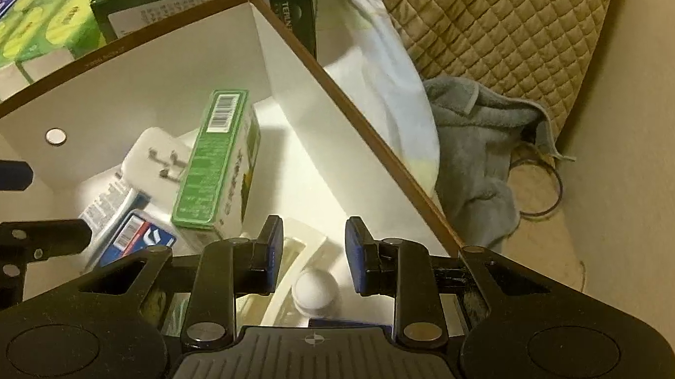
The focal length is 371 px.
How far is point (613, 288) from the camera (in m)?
0.47
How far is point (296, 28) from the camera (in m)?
0.33
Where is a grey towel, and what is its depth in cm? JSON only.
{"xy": [477, 151], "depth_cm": 54.3}
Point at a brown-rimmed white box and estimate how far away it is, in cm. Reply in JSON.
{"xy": [305, 70], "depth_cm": 21.4}
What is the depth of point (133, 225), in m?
0.24
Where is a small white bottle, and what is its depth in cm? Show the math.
Location: (316, 291)
Edge pixels: (291, 294), (339, 291)
Size in the image = √((339 − 291)² + (294 − 291)²) = 48 px
Real size ≈ 2.5 cm
Distance = focal length × real size / size in the image = 371 × 2.5 / 48 = 19.3 cm
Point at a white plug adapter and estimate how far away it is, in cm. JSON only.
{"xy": [156, 160], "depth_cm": 25.9}
